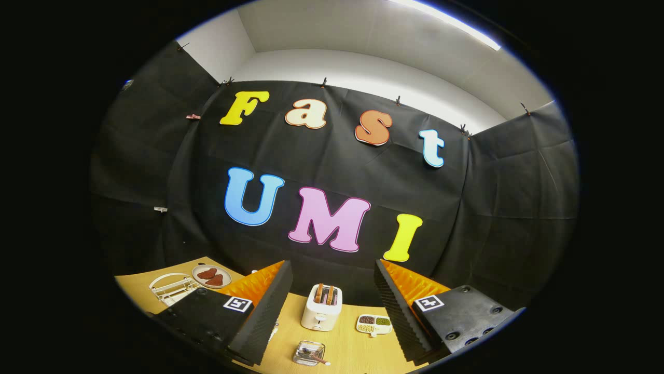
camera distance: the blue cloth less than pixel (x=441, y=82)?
I can't see the blue cloth here.
How far is the white toaster near (x=321, y=307) from pixel (x=436, y=107)? Round it.
157 cm
